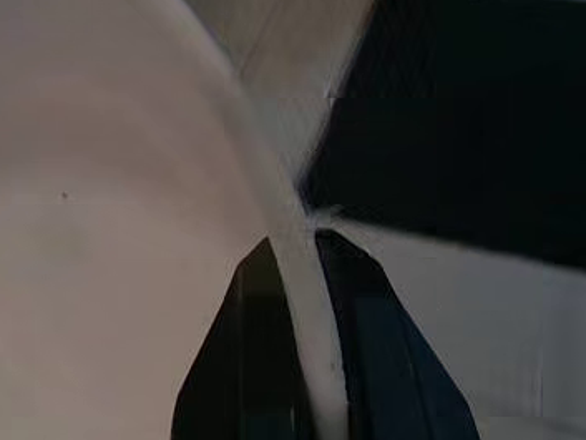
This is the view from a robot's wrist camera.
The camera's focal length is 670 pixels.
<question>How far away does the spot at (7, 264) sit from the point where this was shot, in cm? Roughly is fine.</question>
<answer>13 cm</answer>
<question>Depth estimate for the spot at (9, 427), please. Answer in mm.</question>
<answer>139 mm</answer>
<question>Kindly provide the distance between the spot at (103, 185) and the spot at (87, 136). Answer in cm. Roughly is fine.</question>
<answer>1 cm</answer>
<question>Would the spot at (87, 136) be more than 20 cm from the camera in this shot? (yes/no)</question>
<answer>no</answer>
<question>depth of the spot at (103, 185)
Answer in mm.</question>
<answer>117 mm</answer>
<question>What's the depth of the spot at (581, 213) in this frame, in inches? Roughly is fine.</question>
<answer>35 in</answer>
